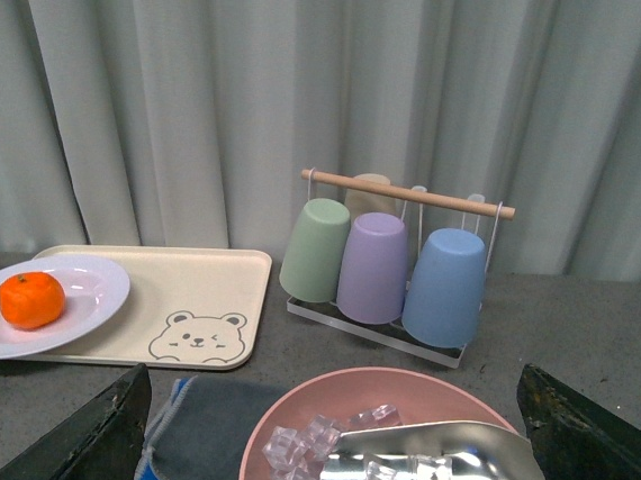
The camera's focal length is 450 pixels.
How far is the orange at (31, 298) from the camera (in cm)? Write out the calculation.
Real size ≈ 7.1 cm
Endpoints: (31, 272), (31, 328)
Size in the image = 328 - 272 = 56 px
Depth = focal length · real size / size in the image = 450 · 7.1 / 56 = 57.1 cm
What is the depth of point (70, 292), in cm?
64.4
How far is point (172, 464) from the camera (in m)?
0.39
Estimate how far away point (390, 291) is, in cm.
48.1
